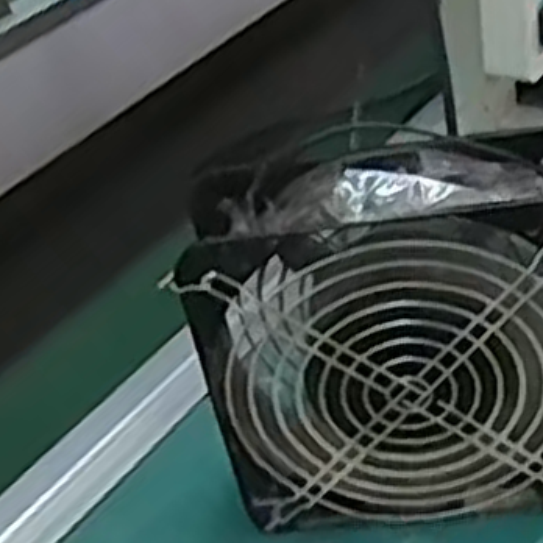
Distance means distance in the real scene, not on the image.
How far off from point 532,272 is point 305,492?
0.443 feet

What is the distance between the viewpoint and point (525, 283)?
377 millimetres

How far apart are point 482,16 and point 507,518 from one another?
1.091ft

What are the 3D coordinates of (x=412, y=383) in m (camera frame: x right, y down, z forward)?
(0.052, 0.041, 0.405)

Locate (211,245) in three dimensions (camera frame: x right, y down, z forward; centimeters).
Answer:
(-2.0, -0.9, 38.3)

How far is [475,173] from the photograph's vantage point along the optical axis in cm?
40.1

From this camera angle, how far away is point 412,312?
1.283 ft

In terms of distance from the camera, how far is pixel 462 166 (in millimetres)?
401

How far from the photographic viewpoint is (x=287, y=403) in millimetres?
420

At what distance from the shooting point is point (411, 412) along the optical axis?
0.41 metres

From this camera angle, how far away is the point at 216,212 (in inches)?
16.79

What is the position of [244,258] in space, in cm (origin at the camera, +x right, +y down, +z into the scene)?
(-0.9, -0.4, 38.5)

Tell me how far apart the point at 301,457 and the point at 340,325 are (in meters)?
0.07

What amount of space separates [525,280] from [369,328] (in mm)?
59

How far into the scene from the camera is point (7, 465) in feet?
1.76

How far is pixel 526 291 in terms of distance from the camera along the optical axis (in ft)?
1.24
